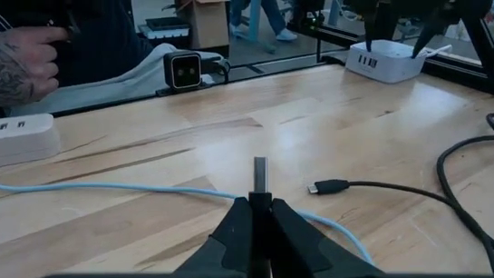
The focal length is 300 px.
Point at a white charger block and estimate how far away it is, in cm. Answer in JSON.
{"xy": [388, 64], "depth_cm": 46.6}
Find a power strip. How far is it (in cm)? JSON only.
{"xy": [14, 140], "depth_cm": 26.8}
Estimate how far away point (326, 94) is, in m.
0.44
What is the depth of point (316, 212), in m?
0.24
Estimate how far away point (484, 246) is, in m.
0.22
